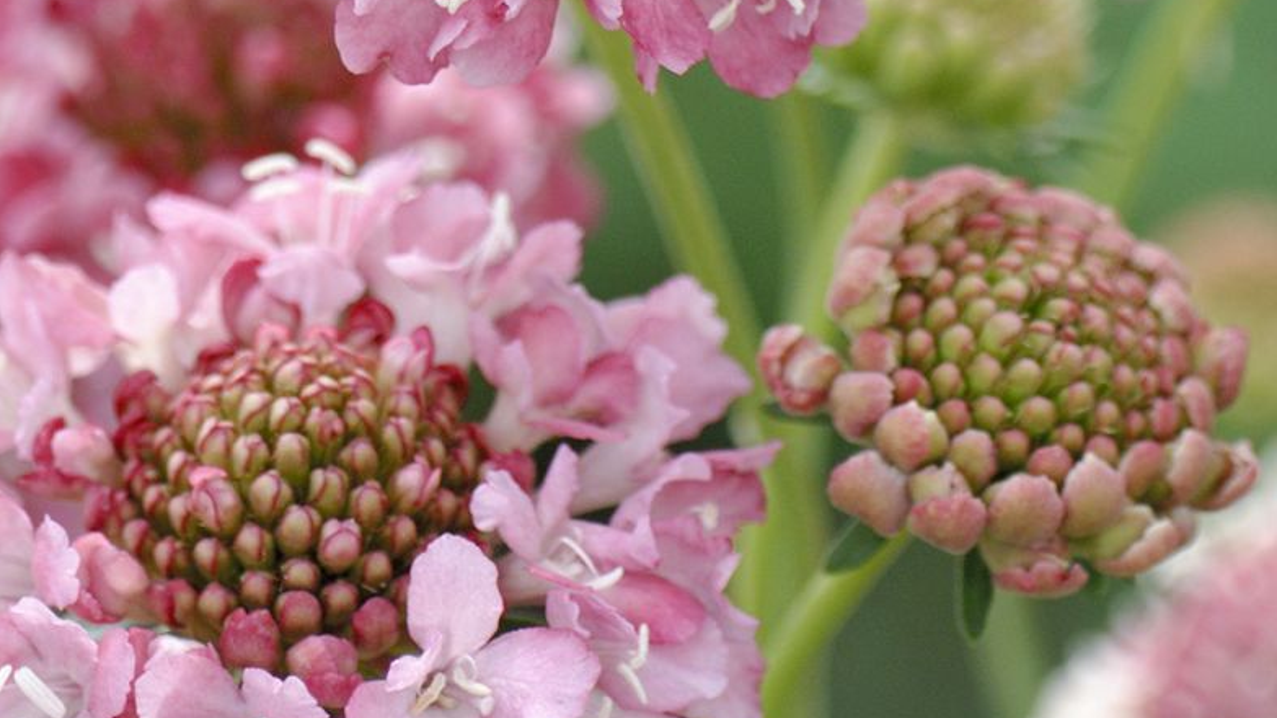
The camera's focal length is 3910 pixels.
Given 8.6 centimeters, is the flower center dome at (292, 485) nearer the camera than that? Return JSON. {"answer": false}
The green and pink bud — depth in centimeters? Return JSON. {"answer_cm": 22}
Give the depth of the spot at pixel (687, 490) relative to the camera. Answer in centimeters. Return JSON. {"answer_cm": 21}
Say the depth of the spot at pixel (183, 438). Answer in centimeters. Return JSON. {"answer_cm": 22}
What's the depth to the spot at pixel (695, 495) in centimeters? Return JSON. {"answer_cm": 22}
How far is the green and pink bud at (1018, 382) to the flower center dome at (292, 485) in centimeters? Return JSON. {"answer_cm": 4}
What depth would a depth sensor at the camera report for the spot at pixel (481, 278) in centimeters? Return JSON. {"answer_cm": 22}
